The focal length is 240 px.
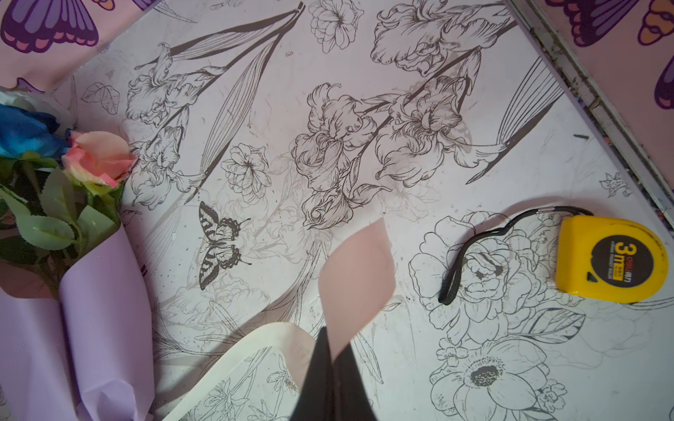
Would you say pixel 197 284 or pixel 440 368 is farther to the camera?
pixel 197 284

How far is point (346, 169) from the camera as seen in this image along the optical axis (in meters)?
0.24

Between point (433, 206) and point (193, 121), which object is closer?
point (433, 206)

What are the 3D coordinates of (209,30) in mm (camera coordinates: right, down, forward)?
(-146, -196, 285)

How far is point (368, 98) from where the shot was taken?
24.1 centimetres

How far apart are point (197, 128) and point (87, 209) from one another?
0.14 metres

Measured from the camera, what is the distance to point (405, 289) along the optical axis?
0.22m

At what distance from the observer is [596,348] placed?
19.1 centimetres

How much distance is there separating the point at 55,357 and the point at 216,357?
127 millimetres

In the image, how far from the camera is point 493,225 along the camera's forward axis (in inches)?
8.32

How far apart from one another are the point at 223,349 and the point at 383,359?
0.17 m

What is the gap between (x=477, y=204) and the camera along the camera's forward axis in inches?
8.46

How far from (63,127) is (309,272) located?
0.32 metres

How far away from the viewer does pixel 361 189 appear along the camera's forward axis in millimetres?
237

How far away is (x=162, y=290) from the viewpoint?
10.82 inches

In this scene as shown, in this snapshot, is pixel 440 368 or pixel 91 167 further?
pixel 91 167

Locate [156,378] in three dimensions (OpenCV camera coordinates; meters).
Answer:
(-0.198, 0.185, 0.269)

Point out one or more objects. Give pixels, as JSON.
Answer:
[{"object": "tape measure", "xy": [613, 259]}]
